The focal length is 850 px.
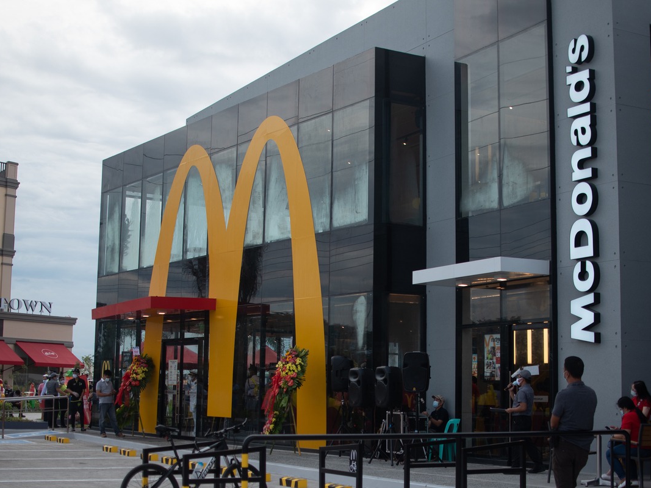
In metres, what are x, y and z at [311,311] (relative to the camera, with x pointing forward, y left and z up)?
(18.23, 0.30, -1.44)

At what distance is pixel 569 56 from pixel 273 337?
900 cm

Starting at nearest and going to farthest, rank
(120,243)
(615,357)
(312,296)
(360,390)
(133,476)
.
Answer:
(133,476) → (615,357) → (360,390) → (312,296) → (120,243)

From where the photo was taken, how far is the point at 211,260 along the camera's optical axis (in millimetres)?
21887

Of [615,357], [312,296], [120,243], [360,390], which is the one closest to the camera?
[615,357]

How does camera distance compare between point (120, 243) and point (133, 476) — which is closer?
point (133, 476)

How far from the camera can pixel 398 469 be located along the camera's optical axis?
1425 cm

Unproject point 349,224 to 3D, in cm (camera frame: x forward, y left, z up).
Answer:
(1753, -49, 41)

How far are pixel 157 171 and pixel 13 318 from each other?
2542 centimetres

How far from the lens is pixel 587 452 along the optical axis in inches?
333

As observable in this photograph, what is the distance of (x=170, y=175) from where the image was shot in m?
24.2

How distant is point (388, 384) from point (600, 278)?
394 cm

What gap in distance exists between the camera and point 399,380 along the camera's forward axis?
48.8 feet

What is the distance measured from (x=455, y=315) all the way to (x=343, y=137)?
450 centimetres

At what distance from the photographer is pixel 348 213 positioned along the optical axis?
17621mm

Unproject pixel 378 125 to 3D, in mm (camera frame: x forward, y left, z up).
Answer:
(17210, -1071, 2383)

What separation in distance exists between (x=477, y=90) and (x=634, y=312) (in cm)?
539

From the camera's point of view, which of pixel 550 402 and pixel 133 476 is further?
pixel 550 402

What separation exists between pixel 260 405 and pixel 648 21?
36.9ft

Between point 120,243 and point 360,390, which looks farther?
point 120,243

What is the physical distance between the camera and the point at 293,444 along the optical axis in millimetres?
17835

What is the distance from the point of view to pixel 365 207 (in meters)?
17.2

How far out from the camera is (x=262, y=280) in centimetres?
1987
